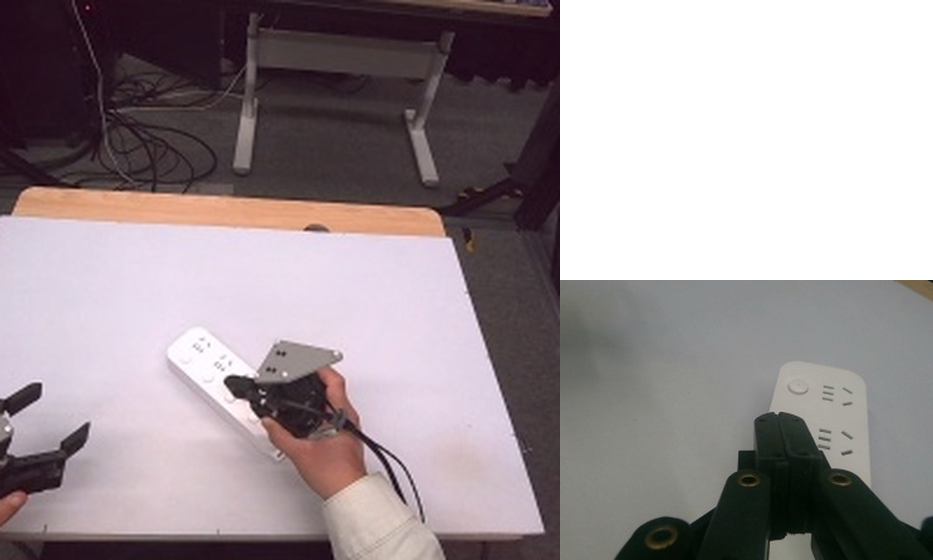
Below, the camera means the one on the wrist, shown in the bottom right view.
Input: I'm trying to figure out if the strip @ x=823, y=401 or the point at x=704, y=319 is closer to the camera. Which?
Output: strip @ x=823, y=401
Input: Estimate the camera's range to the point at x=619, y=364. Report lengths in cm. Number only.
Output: 25.8
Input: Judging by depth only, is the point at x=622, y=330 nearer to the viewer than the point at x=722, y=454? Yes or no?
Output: no
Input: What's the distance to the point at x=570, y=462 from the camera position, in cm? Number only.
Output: 19.1
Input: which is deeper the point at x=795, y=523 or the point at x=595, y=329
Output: point at x=595, y=329
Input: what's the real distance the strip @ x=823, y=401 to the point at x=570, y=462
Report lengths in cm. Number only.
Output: 18.4
